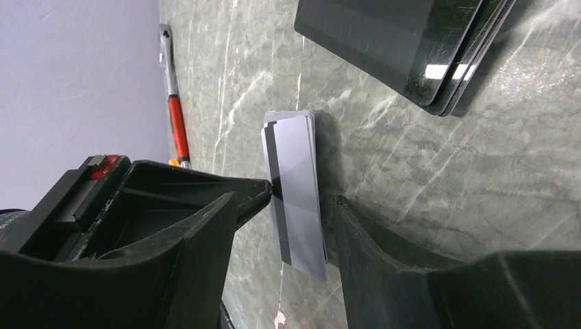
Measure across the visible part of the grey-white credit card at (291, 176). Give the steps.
Physical size ≈ 9.6 cm
Endpoints: (286, 111), (300, 270)
Apparent size = √((300 − 286)² + (270 − 111)²) = 160 px
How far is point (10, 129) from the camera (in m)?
0.526
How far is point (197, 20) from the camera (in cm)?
33.4
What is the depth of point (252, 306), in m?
0.294
